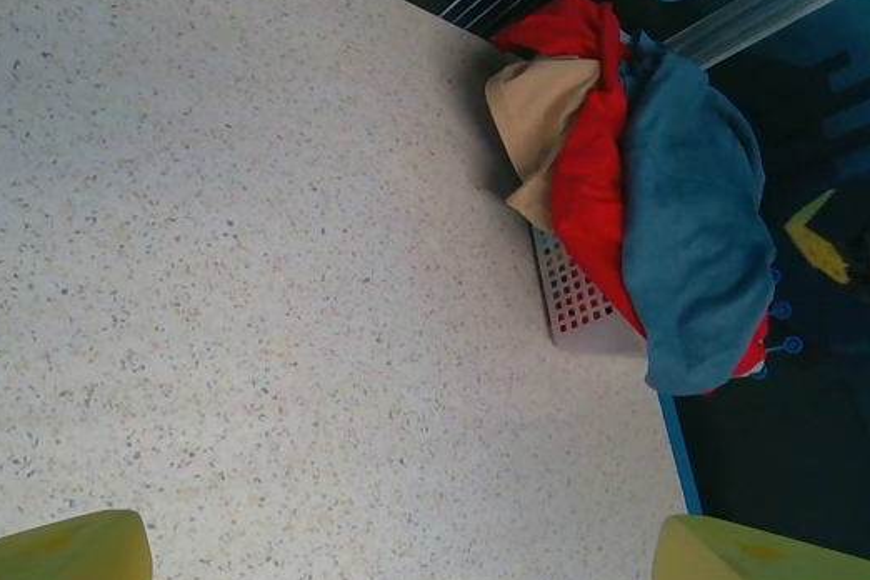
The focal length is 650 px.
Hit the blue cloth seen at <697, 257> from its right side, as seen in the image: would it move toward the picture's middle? yes
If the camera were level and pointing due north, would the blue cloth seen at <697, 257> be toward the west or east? east
